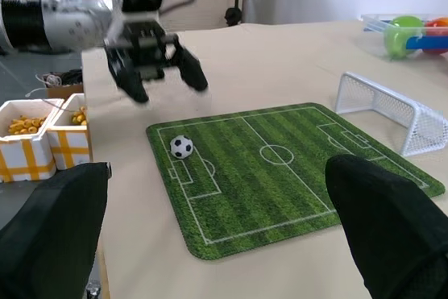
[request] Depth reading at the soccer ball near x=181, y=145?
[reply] Roughly 31.1 centimetres
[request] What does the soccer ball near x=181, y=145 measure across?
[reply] Roughly 2.1 centimetres
